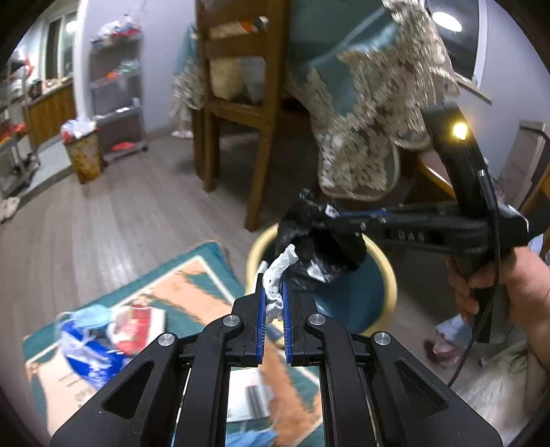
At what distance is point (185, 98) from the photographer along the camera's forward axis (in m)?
0.68

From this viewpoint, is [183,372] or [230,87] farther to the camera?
[230,87]

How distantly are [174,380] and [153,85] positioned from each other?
165.1 centimetres

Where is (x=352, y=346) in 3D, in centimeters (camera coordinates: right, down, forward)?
(2.7, 4.3, 6.3)

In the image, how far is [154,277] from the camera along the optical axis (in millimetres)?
313

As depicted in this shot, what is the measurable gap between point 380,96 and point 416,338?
660 millimetres

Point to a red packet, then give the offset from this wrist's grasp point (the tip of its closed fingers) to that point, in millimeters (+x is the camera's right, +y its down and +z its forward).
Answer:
(137, 329), offset (-188, 104, 87)

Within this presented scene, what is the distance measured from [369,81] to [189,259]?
441 millimetres

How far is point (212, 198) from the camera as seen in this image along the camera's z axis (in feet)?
2.83

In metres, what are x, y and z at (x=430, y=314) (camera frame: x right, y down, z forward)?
(0.541, 0.305, 0.547)

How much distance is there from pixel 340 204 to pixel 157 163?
3.485 ft

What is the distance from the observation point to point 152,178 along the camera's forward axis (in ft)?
3.06

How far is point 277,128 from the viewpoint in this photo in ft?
1.67

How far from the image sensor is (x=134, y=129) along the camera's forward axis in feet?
3.63

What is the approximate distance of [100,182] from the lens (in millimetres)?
881

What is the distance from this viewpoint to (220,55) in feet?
1.49

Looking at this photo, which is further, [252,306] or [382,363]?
[252,306]

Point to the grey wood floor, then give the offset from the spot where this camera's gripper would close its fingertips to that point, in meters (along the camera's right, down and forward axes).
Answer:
[137,206], offset (-0.599, -0.122, 0.641)

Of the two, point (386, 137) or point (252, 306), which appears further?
point (386, 137)
